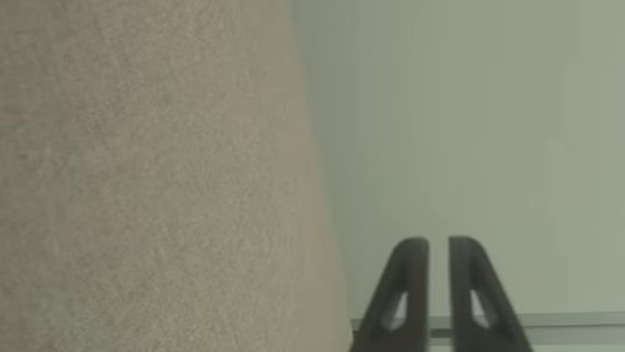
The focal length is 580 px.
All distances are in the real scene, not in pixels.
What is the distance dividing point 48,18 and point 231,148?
13.9 cm

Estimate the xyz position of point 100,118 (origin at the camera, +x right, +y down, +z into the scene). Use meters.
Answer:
(-0.072, -0.020, 0.225)

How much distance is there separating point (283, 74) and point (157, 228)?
0.21 meters

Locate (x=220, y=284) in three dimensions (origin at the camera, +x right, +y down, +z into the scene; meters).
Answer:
(-0.044, 0.054, 0.301)

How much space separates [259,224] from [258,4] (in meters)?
0.14

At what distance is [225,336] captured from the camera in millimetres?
300

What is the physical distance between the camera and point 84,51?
0.721 ft

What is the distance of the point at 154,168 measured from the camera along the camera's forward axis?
256 millimetres

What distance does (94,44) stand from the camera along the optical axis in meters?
0.23

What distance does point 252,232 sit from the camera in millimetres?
346

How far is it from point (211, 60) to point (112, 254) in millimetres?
130

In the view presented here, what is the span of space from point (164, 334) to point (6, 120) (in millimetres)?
105

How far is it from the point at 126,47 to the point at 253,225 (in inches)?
5.39

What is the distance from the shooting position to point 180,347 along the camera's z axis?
0.853 feet

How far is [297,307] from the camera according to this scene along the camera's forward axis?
412 mm

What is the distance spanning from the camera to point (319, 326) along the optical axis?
459 millimetres

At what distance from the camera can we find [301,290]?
426 mm

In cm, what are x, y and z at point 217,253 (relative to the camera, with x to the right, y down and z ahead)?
(-4.5, 3.9, 30.2)
